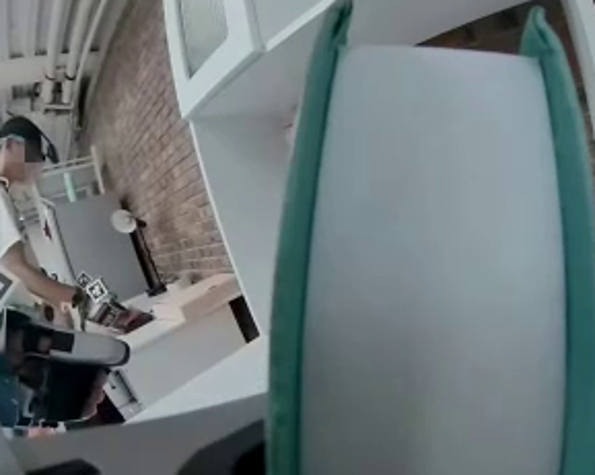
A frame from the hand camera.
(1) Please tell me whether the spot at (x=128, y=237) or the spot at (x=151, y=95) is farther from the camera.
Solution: The spot at (x=128, y=237).
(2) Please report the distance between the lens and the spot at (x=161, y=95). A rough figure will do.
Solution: 5 feet or so.
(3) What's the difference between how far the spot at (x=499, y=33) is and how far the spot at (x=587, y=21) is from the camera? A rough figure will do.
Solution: Just about 1 foot.
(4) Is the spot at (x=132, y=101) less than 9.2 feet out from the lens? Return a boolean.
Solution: true
